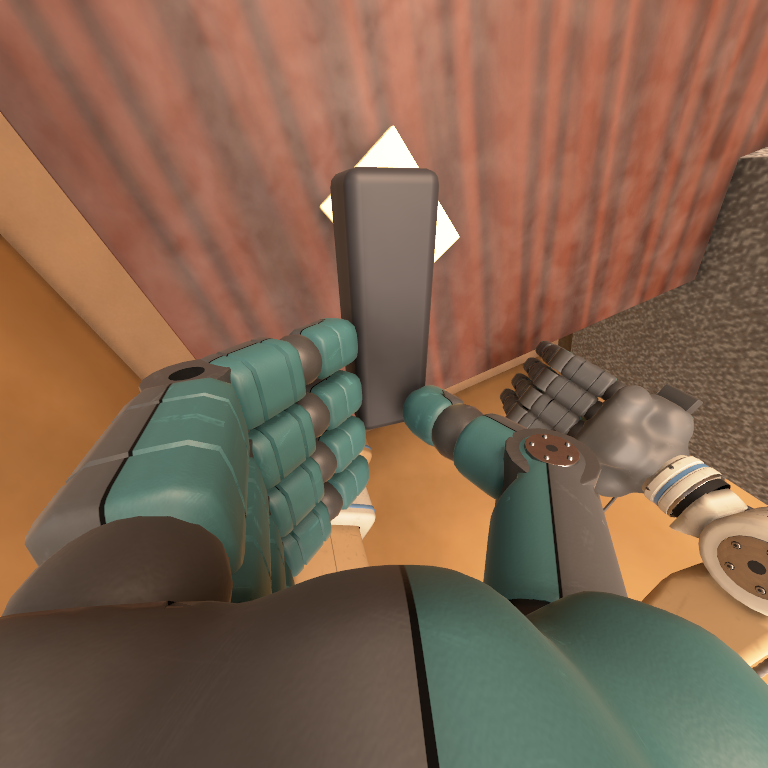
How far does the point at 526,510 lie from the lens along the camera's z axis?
9.1cm

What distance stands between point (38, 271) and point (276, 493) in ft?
3.954

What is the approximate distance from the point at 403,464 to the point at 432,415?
1.219 metres

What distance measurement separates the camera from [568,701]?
23mm

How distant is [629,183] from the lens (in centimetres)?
39.8

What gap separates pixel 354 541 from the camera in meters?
0.726

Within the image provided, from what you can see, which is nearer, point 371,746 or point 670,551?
point 371,746

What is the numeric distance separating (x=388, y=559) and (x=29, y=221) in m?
1.398

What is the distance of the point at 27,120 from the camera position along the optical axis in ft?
0.727

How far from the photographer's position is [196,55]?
9.04 inches

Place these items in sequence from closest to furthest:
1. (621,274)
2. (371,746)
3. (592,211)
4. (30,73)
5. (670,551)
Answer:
(371,746) < (30,73) < (592,211) < (621,274) < (670,551)

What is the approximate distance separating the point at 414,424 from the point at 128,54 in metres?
0.334

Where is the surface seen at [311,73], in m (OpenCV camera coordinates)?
(-0.061, -0.259, 0.254)

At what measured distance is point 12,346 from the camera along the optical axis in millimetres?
689

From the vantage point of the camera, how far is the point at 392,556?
1040 millimetres

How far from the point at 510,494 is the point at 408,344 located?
87mm

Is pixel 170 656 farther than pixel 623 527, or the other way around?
pixel 623 527

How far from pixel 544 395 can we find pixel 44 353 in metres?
1.116

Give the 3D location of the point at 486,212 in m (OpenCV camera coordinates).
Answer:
(0.122, -0.204, 0.361)

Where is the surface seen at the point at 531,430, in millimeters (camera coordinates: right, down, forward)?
(60, 19, 124)

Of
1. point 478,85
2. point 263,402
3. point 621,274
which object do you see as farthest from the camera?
point 621,274

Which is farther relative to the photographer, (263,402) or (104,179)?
(104,179)

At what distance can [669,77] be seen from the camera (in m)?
0.343
